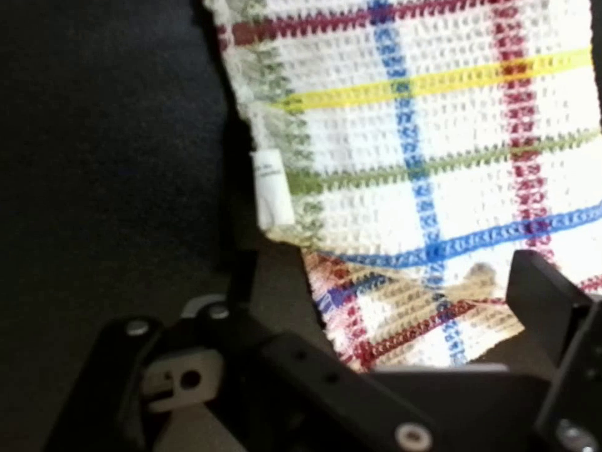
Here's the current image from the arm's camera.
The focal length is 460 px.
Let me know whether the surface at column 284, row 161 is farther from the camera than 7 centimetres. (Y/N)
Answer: Y
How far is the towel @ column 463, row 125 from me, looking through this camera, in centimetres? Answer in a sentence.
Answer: The towel @ column 463, row 125 is at a depth of 16.4 centimetres.
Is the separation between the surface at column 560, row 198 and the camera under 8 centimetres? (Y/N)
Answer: N
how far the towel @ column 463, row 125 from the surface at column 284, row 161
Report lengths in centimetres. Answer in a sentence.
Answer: The segment joining the towel @ column 463, row 125 and the surface at column 284, row 161 has a length of 6.7 centimetres.
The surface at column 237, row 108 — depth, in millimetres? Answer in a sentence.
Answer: The depth of the surface at column 237, row 108 is 150 millimetres.
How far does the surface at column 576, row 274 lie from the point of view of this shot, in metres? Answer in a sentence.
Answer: The surface at column 576, row 274 has a depth from the camera of 0.175 metres.
